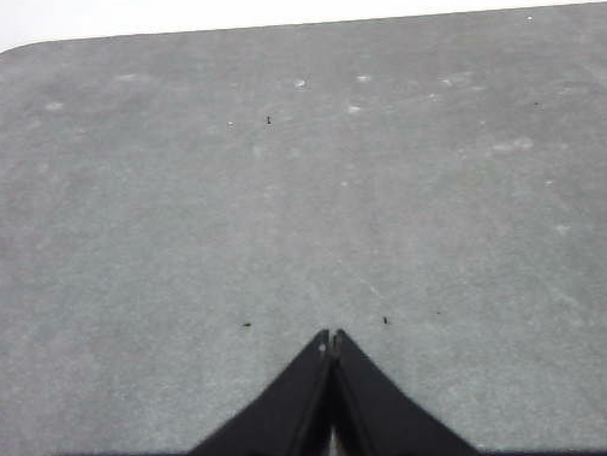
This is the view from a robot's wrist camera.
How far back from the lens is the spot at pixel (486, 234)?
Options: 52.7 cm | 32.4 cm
32.4 cm

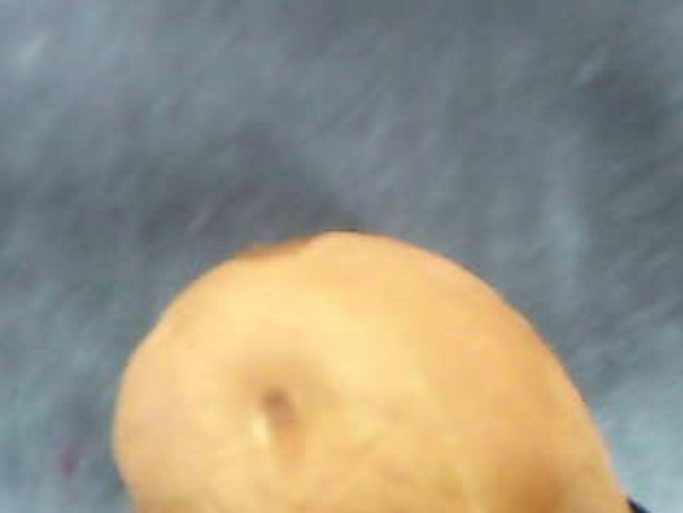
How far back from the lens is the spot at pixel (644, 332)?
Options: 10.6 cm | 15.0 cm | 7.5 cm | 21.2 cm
15.0 cm

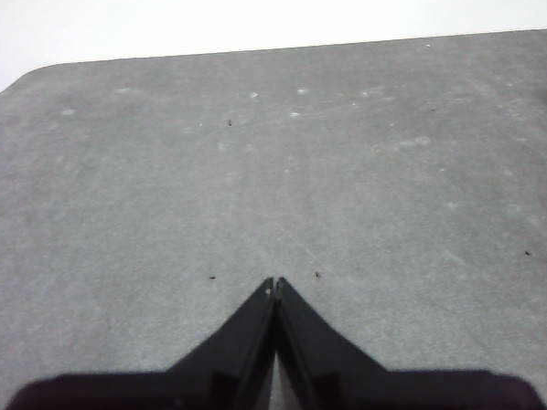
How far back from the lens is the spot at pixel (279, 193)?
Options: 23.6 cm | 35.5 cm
35.5 cm

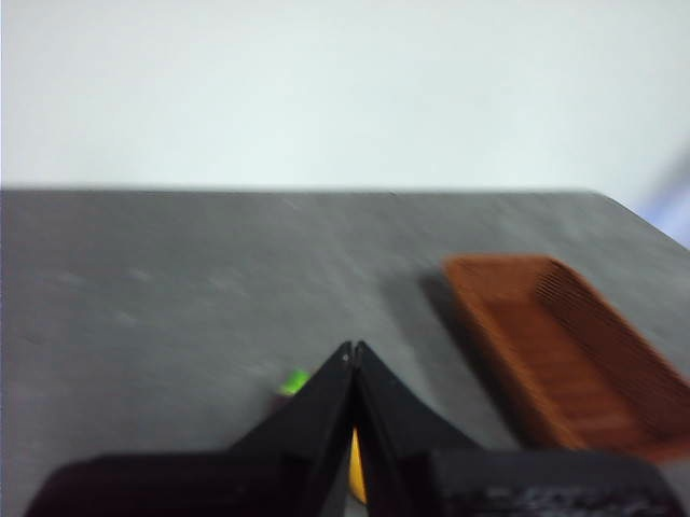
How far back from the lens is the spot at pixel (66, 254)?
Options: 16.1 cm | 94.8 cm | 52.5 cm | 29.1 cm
52.5 cm

